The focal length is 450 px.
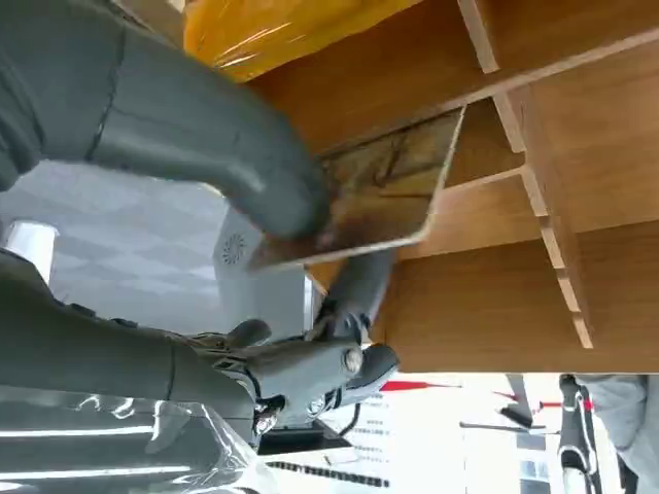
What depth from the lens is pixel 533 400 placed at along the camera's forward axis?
3447 mm

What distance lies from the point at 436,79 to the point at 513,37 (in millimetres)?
22

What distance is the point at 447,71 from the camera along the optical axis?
128 mm

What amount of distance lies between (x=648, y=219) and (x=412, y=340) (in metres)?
0.121

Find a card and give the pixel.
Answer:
(373, 197)

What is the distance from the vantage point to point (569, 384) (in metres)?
1.826

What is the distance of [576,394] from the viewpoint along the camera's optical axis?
1798 millimetres

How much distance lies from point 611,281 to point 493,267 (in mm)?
51

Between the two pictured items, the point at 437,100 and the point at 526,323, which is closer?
the point at 437,100

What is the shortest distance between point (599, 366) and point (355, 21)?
0.560ft

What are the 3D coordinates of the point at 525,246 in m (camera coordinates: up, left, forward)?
(0.000, -0.098, 0.229)

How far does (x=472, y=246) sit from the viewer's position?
24.2cm

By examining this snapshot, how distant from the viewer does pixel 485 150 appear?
0.139 m

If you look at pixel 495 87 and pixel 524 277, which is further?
pixel 524 277

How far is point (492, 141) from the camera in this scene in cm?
13.9

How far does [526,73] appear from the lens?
11.4 cm

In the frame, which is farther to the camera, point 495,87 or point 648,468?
point 648,468

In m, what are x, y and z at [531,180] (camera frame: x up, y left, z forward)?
(0.020, -0.061, 0.138)
